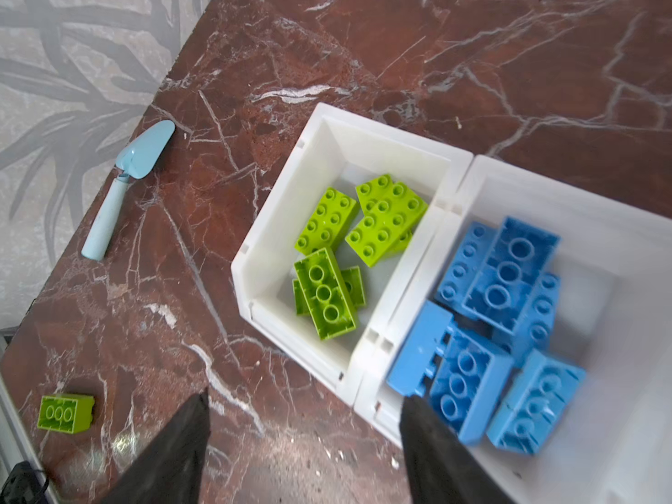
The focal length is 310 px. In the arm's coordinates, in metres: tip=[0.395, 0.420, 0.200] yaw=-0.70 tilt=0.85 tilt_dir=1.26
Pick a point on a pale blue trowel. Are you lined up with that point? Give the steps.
Pale blue trowel: at (136, 159)
Spot straight below the gripper: (367, 371)
Error right in the image ≈ -0.287 m
Error up in the image ≈ 0.223 m
Image right, in the arm's axes = (cos(yaw), sin(yaw)) = (cos(-0.70), sin(-0.70)) = (0.765, -0.644)
Image up, in the arm's axes = (-sin(yaw), cos(yaw)) = (0.644, 0.765)
Move = error right × image right + error up × image up = -0.287 × (0.765, -0.644) + 0.223 × (0.644, 0.765) = (-0.076, 0.355) m
Target = tip + move = (0.395, 0.420) + (-0.076, 0.355) = (0.319, 0.775) m
Length of the move = √((-0.076)² + 0.355²) = 0.363 m
Lined up (within 0.02 m)? 0.363 ≥ 0.02, so no
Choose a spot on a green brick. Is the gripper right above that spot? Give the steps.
Green brick: at (328, 224)
Spot straight below the gripper: (367, 371)
Error right in the image ≈ -0.038 m
Error up in the image ≈ 0.109 m
Image right, in the arm's axes = (cos(yaw), sin(yaw)) = (cos(-0.70), sin(-0.70)) = (0.765, -0.644)
Image up, in the arm's axes = (-sin(yaw), cos(yaw)) = (0.644, 0.765)
Move = error right × image right + error up × image up = -0.038 × (0.765, -0.644) + 0.109 × (0.644, 0.765) = (0.041, 0.108) m
Target = tip + move = (0.395, 0.420) + (0.041, 0.108) = (0.436, 0.528) m
Length of the move = √(0.041² + 0.108²) = 0.116 m
Lined up (within 0.02 m)? 0.116 ≥ 0.02, so no
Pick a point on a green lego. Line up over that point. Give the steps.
Green lego: at (322, 283)
Spot straight below the gripper: (367, 371)
Error right in the image ≈ -0.040 m
Error up in the image ≈ 0.057 m
Image right, in the arm's axes = (cos(yaw), sin(yaw)) = (cos(-0.70), sin(-0.70)) = (0.765, -0.644)
Image up, in the arm's axes = (-sin(yaw), cos(yaw)) = (0.644, 0.765)
Move = error right × image right + error up × image up = -0.040 × (0.765, -0.644) + 0.057 × (0.644, 0.765) = (0.006, 0.069) m
Target = tip + move = (0.395, 0.420) + (0.006, 0.069) = (0.401, 0.489) m
Length of the move = √(0.006² + 0.069²) = 0.069 m
Already lined up (within 0.02 m)? 0.069 ≥ 0.02, so no
